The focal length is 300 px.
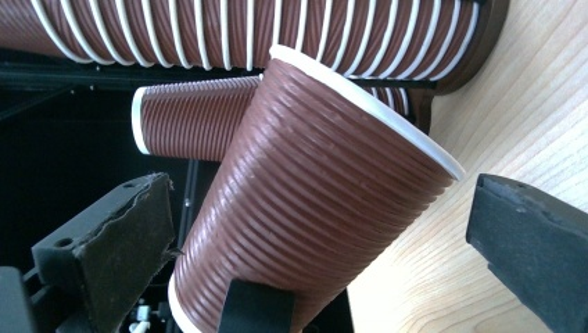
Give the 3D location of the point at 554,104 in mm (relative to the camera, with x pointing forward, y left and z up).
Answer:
(155, -135, 32)

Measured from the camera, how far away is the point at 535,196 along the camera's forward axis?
7.3 centimetres

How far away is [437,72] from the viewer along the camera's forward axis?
22.0 cm

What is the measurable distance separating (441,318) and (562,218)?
0.737 ft

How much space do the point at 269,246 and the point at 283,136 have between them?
3.6 centimetres

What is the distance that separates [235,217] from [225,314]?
1.21 inches

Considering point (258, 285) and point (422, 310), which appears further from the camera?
point (422, 310)

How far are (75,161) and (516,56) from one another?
1.675 meters

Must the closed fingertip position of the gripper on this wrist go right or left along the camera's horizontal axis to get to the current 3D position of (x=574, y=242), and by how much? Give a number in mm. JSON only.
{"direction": "right", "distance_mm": 48}

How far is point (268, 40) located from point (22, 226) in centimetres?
172.9

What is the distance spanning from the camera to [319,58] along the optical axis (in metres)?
0.200

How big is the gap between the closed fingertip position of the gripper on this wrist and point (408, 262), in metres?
0.234

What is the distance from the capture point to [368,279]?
404mm

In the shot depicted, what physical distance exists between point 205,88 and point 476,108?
0.211m

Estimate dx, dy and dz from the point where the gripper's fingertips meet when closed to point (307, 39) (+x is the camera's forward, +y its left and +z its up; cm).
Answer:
(7.6, 0.0, 8.6)

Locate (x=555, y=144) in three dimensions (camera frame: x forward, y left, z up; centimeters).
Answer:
(15.4, -13.5, 1.1)

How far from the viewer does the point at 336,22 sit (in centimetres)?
18.3

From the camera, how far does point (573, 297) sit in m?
0.062

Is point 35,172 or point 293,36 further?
point 35,172

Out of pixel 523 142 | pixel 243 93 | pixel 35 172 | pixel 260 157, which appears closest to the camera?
pixel 260 157

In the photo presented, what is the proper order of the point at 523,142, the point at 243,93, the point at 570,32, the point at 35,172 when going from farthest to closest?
the point at 35,172 > the point at 243,93 > the point at 523,142 > the point at 570,32

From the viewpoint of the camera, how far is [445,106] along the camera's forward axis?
9.54 inches

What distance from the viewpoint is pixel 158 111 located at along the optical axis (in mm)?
250

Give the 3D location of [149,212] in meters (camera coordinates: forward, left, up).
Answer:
(0.074, 0.036, -0.012)

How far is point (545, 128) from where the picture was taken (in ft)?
0.523

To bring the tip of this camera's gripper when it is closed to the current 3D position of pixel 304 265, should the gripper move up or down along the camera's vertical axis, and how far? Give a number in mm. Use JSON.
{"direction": "down", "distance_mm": 27}
